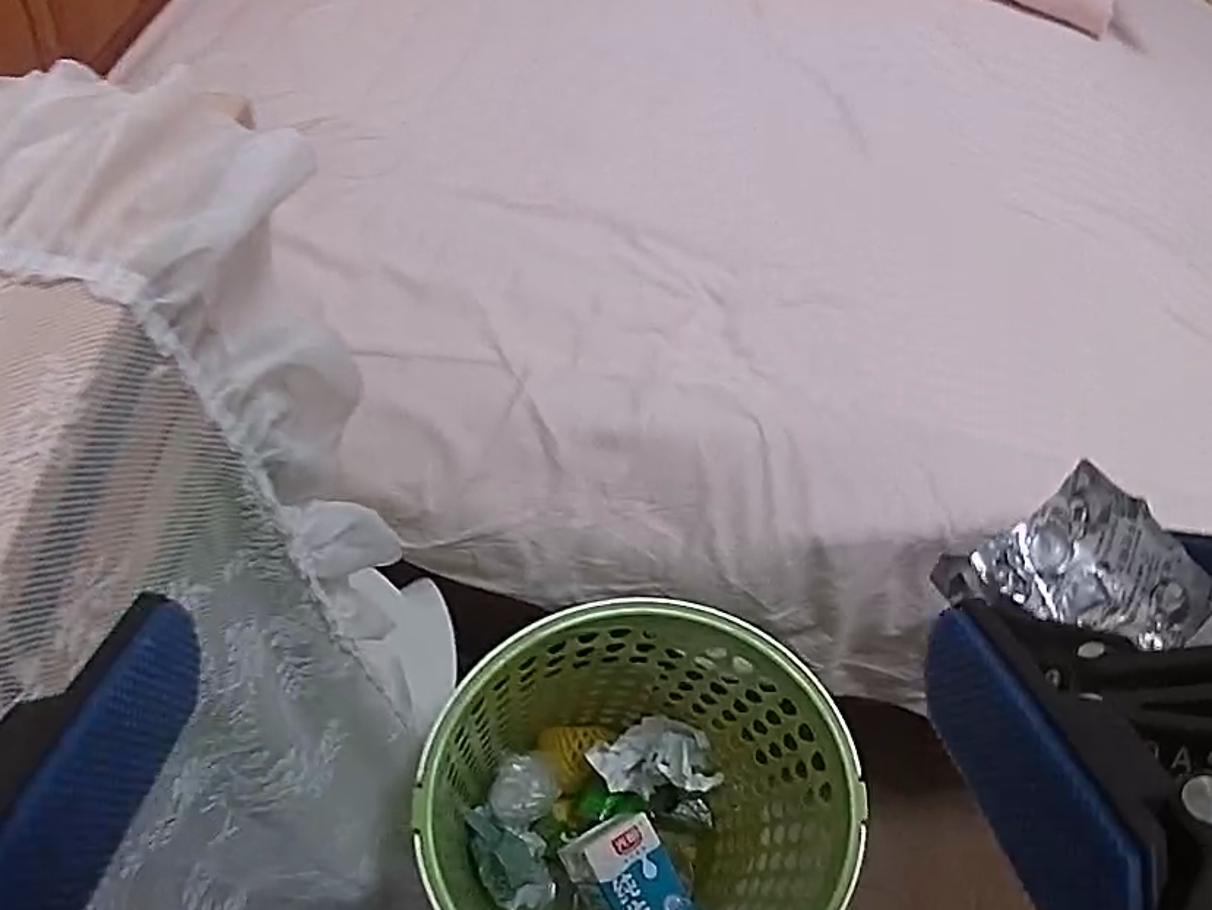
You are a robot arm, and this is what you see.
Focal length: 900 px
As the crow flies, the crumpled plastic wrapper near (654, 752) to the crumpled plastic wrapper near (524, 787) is 4.2 inches.
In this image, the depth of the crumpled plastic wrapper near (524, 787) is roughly 25.8 inches.
